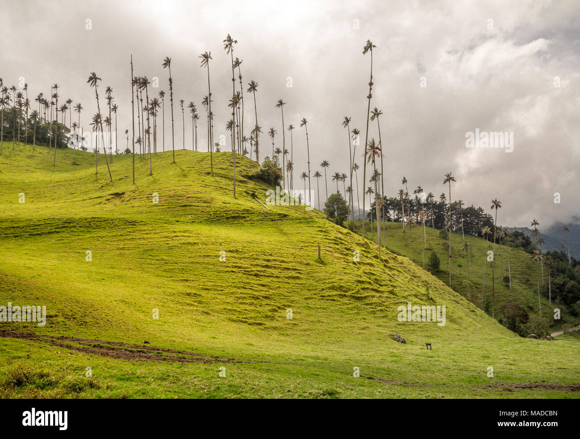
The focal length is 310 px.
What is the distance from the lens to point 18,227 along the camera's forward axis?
49.7 meters

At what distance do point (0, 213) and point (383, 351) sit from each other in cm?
7007

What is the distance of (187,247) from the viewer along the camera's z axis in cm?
4822

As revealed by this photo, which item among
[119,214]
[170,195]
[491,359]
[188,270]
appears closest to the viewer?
[491,359]

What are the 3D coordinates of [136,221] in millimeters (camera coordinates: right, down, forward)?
(-27797, 405, 55812)

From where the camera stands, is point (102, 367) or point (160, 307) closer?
point (102, 367)

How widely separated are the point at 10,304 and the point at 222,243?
3060 cm

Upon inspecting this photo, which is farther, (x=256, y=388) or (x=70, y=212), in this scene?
(x=70, y=212)

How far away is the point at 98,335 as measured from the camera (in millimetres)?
21641

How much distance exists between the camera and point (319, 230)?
6475cm

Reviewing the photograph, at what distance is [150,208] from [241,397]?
59.0 metres

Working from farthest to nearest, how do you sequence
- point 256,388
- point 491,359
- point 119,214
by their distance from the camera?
1. point 119,214
2. point 491,359
3. point 256,388

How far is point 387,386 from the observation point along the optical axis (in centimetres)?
1836

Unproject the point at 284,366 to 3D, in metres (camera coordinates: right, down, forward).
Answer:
(-0.37, 9.85, 20.59)

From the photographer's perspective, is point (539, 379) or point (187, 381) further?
point (539, 379)

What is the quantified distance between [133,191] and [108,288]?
53.5 m

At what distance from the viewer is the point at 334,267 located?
51.4 metres

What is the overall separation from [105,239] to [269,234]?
91.8 ft

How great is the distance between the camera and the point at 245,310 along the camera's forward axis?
119ft

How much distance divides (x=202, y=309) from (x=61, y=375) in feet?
67.1

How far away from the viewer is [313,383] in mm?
16844

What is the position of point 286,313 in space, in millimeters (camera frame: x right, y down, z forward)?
(-464, 11575, 37656)

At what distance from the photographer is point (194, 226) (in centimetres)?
5784
